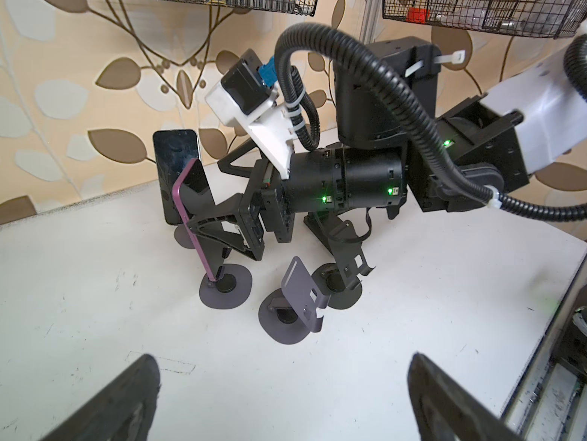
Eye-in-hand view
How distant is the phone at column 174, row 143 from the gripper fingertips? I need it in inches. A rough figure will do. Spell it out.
Sixteen inches
